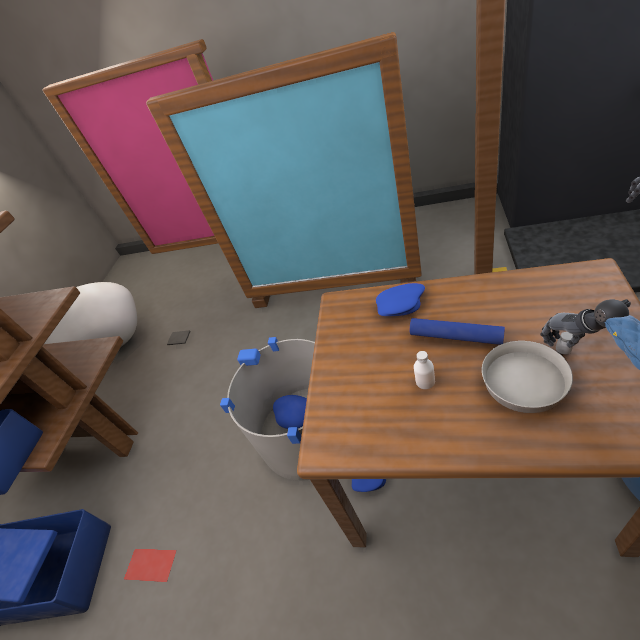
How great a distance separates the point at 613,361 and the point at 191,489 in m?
1.947

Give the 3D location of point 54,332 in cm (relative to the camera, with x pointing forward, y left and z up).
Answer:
(286.7, 182.9, -8.6)

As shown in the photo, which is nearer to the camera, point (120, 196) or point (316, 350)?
point (316, 350)

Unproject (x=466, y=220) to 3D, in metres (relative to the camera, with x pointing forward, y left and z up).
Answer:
(3.126, -1.101, 0.748)

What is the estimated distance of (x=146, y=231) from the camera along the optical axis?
302.3 centimetres

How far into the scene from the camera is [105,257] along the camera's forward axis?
3938mm

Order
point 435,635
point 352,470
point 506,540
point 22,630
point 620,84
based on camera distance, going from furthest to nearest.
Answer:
point 620,84 > point 22,630 > point 506,540 > point 435,635 > point 352,470

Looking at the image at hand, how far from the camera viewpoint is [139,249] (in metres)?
4.049

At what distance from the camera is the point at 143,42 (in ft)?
9.203

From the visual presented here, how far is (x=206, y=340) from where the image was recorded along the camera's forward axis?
2933 mm

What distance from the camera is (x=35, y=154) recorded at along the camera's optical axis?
10.877ft

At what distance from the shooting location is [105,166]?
2.674 metres

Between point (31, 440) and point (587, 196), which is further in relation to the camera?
point (587, 196)

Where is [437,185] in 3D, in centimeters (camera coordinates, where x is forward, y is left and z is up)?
(333.7, -94.2, 107.9)

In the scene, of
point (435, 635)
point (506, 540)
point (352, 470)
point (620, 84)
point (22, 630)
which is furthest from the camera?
point (620, 84)

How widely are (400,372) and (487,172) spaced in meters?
1.344

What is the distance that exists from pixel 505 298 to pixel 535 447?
57.1cm

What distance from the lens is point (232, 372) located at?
265.7cm

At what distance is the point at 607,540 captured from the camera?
157.2cm

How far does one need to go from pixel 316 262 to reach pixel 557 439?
6.136 feet

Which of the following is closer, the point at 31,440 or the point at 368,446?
the point at 368,446

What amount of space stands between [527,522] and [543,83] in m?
2.179

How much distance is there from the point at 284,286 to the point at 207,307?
706mm
